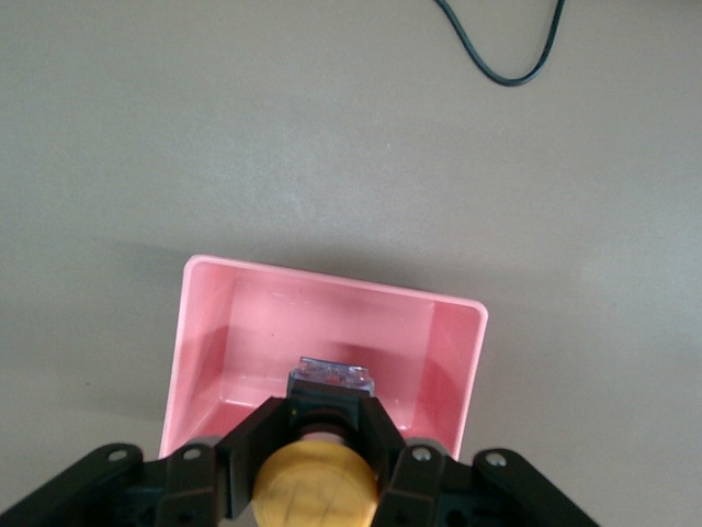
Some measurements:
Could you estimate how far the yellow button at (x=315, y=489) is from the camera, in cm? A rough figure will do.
13
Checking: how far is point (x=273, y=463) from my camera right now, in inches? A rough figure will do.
5
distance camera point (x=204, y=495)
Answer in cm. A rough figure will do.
9
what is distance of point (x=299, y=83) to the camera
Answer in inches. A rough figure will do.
10
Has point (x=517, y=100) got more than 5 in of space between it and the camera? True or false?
True.
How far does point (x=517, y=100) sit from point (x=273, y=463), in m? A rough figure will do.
0.25
